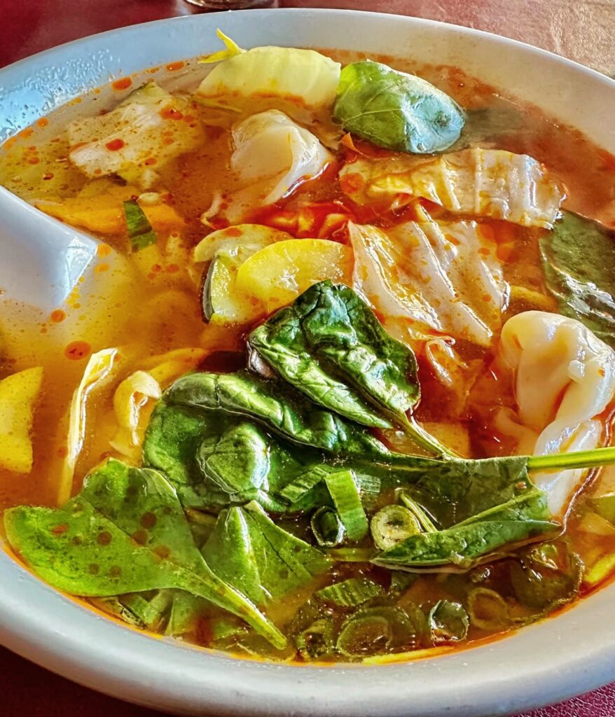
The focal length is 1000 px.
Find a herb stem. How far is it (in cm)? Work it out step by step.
Pixel: (428, 441)
Endpoints: (407, 424), (458, 457)
Span in pixels = sqrt((458 - 407)^2 + (457 - 424)^2) = 61 px
Actual span: about 1.4 cm
Depth = focal length * actual span / span in pixels = 1000 * 1.4 / 61 = 23.0 cm
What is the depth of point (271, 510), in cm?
21.3
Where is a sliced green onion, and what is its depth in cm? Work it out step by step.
Pixel: (377, 631)
Endpoints: (337, 638), (416, 625)
Span in pixels = sqrt((416 - 337)^2 + (638 - 625)^2) = 80 px
Actual span: about 1.6 cm
Depth = focal length * actual span / span in pixels = 1000 * 1.6 / 80 = 20.0 cm
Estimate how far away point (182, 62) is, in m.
0.34
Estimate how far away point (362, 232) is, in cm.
27.1
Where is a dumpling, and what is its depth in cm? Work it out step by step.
Pixel: (462, 184)
Endpoints: (342, 173), (563, 192)
Span in pixels = sqrt((563 - 342)^2 + (192 - 173)^2) = 222 px
Actual span: about 6.5 cm
Depth = focal length * actual span / span in pixels = 1000 * 6.5 / 222 = 29.3 cm
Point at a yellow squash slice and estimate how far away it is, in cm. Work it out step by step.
Pixel: (293, 269)
Endpoints: (236, 285), (351, 255)
Span in pixels = sqrt((351 - 236)^2 + (285 - 255)^2) = 119 px
Actual span: about 3.1 cm
Depth = focal length * actual span / span in pixels = 1000 * 3.1 / 119 = 26.1 cm
